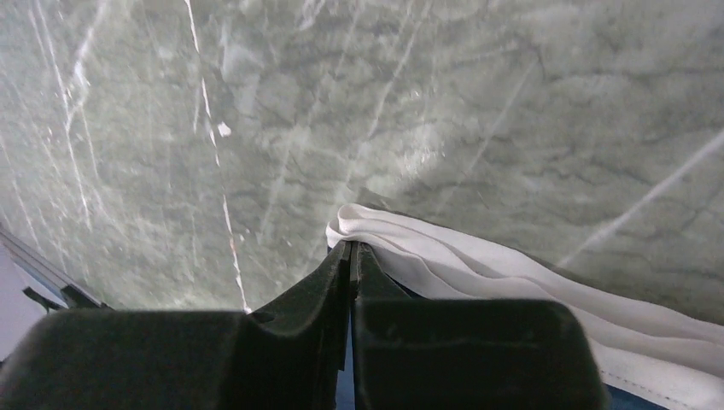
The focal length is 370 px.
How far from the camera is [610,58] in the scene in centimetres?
8.4

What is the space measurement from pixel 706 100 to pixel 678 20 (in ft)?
0.059

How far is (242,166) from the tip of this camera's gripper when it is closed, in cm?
6.8

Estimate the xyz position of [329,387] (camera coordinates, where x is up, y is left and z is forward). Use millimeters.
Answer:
(-39, 8, 79)

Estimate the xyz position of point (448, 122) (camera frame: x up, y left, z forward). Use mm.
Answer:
(24, -24, 111)

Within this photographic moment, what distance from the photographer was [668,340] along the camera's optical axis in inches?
3.96

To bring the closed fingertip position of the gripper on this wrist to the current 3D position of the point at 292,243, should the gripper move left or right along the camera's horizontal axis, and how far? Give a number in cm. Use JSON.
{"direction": "left", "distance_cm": 3.1}

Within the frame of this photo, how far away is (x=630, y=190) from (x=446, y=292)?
0.215 ft

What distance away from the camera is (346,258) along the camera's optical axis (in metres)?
0.127

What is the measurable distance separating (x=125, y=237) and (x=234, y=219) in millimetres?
153

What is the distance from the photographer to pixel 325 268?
11.2 centimetres

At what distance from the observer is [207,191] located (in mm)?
198

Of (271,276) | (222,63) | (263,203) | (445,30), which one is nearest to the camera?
(445,30)

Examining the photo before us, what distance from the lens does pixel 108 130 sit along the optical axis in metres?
0.227

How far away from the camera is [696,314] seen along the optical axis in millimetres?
98

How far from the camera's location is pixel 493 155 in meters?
0.108

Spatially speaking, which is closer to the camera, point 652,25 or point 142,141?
point 652,25

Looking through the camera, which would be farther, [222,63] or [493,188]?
[222,63]

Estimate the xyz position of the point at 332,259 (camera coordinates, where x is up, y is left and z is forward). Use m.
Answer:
(-0.019, 0.012, 0.123)

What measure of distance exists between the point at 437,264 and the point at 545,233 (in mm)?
38

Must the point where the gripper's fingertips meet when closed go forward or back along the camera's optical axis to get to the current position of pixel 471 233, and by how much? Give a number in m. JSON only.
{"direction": "back", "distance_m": 0.026}

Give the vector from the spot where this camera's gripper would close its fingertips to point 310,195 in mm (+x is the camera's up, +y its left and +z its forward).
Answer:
(22, 19, 7)

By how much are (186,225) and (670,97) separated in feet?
0.763

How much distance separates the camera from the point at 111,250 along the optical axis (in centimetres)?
32.0

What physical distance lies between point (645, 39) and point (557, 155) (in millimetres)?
31

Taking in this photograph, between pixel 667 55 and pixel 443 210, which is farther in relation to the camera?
pixel 443 210

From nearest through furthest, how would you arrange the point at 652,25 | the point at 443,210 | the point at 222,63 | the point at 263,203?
the point at 652,25
the point at 443,210
the point at 222,63
the point at 263,203
